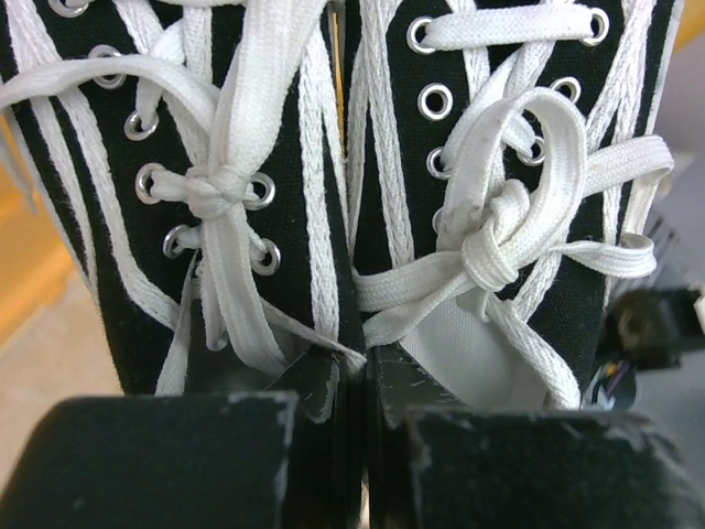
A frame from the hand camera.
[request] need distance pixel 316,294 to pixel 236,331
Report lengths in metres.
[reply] 0.019 m
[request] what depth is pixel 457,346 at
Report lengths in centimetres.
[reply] 11.2 cm
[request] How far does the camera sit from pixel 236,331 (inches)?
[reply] 3.7 in
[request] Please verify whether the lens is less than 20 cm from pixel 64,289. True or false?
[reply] false
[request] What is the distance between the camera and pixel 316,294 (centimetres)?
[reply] 9.7 cm
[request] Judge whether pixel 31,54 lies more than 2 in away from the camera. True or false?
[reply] true
